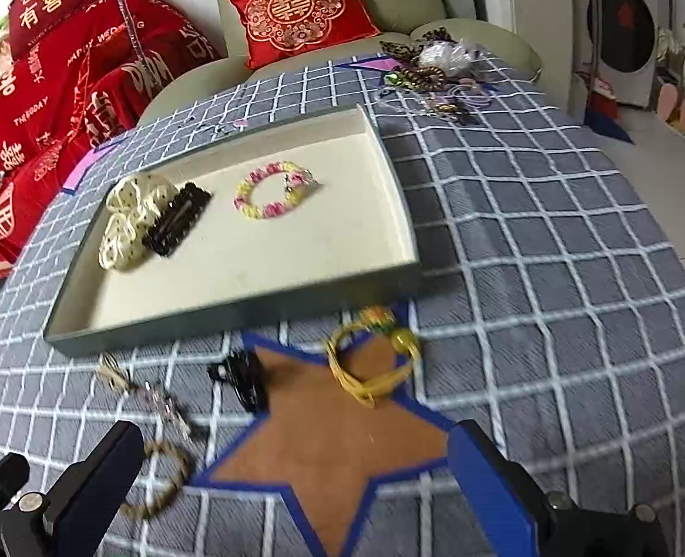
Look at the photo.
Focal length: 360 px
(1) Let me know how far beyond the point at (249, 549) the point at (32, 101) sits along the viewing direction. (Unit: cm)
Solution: about 101 centimeters
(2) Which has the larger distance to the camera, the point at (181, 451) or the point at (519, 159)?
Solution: the point at (519, 159)
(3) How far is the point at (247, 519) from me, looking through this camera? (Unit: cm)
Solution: about 15 centimeters
